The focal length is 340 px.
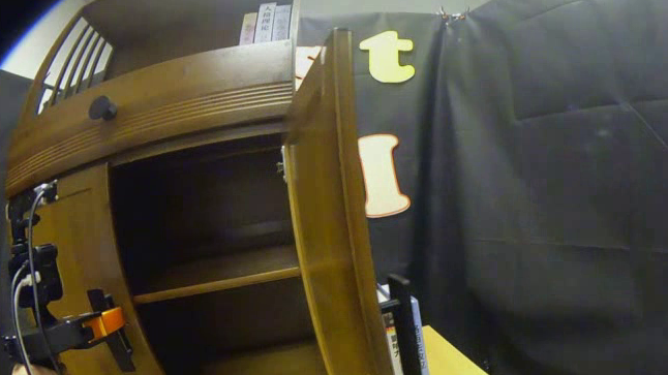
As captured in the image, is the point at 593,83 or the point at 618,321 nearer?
the point at 618,321

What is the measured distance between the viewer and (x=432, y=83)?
118.9cm

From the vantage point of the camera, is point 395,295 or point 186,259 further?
point 186,259

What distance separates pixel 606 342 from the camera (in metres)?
0.485

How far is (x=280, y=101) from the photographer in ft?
1.472

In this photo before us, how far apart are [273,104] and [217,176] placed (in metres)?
0.384

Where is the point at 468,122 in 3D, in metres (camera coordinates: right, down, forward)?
(0.428, -0.264, 1.026)

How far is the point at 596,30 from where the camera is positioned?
57.7cm

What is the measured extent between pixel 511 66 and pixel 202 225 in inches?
39.29

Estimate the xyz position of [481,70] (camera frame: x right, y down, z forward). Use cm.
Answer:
(45.9, -48.5, 100.4)

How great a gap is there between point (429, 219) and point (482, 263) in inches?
10.25

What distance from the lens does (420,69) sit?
1.194m

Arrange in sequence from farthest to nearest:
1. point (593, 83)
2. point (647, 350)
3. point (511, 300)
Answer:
point (511, 300) > point (593, 83) > point (647, 350)

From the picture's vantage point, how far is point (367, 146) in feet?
3.676

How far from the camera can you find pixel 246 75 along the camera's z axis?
0.448m

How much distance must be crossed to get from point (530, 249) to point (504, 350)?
40.4 centimetres

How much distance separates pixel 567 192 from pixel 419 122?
0.614 metres

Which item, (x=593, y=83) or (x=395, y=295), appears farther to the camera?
(x=593, y=83)

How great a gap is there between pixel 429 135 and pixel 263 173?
2.106 feet

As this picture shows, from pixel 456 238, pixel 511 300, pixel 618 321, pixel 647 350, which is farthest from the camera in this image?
pixel 456 238

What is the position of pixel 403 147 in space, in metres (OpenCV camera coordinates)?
(0.235, -0.163, 1.135)

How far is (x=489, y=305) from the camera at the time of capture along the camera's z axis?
0.873 metres

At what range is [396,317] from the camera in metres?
0.477
